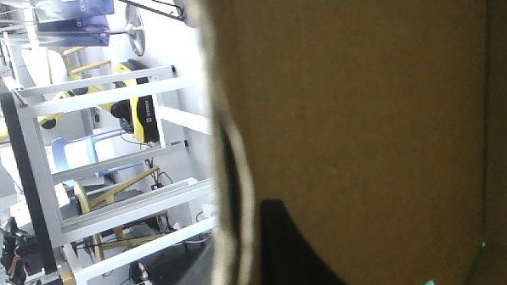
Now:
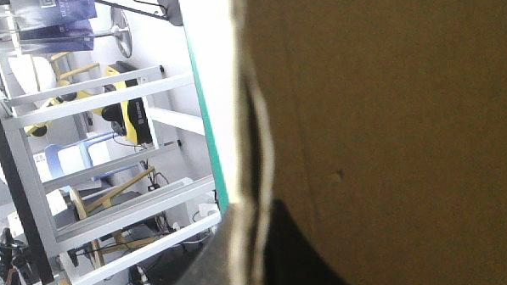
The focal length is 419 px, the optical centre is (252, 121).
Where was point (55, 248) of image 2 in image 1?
[60, 238]
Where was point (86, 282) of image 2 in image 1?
[88, 275]
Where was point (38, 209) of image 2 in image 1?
[47, 199]
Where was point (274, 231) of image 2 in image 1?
on the gripper
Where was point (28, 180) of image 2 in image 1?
[39, 170]
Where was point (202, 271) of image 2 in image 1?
on the gripper
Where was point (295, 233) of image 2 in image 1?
on the gripper
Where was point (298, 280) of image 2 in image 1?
on the gripper
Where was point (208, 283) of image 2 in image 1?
on the gripper
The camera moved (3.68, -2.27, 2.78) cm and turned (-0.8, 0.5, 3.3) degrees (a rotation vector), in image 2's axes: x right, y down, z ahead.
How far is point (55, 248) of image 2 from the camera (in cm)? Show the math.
Same point in image 1: (60, 238)
Lens distortion: small
Corrected for the turn = (60, 238) rotated by (0.8, -0.5, -3.3) degrees = (63, 243)
Shift in x = 63 - 55 = 8 px, too small to triangulate
Estimated depth ≈ 299.6 cm
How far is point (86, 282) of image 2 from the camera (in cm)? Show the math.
Same point in image 1: (88, 275)
Lens distortion: small
Corrected for the turn = (88, 275) rotated by (0.8, -0.5, -3.3) degrees = (94, 278)
Shift in x = 94 - 86 = 8 px, too small to triangulate
Estimated depth ≈ 297.0 cm
